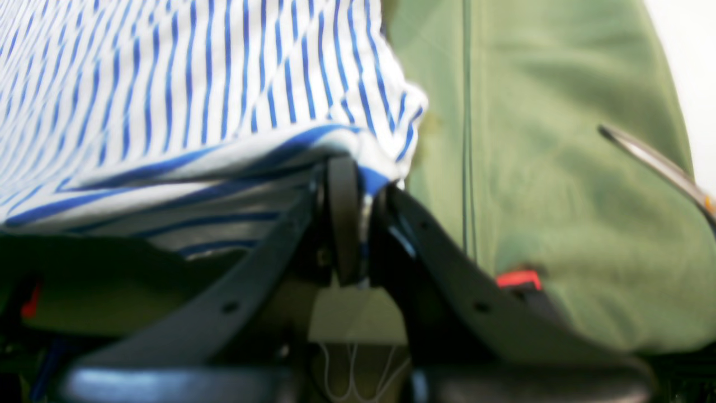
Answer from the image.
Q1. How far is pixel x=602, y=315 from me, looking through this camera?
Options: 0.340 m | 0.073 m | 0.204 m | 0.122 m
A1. 0.204 m

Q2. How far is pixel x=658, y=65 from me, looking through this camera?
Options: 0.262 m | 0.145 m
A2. 0.262 m

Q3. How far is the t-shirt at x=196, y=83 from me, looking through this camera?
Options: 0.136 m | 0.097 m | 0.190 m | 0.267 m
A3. 0.267 m

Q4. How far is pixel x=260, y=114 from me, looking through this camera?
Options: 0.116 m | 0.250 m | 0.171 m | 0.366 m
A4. 0.250 m

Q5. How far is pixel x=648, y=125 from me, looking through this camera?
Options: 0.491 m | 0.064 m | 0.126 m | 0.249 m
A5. 0.249 m

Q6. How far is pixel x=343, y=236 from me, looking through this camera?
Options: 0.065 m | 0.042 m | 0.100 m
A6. 0.100 m

